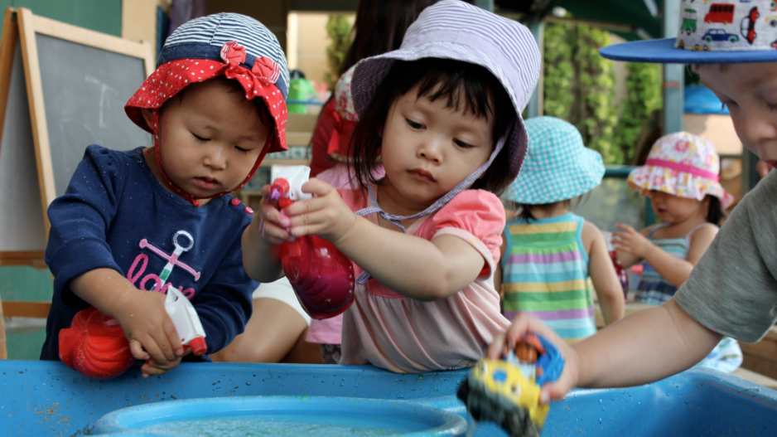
Input: Which sits closer to the camera, the floral print bucket hat @ 682,169 or the red plastic toy @ 313,257, in this frame?
Output: red plastic toy
Input: Looking at this photo, would you say point 246,352 is nearer to the camera than the teal brimmed hat @ 555,164?
Output: yes
Input: Estimate the camera's range to point 414,178. I need it in feet.
Output: 4.2
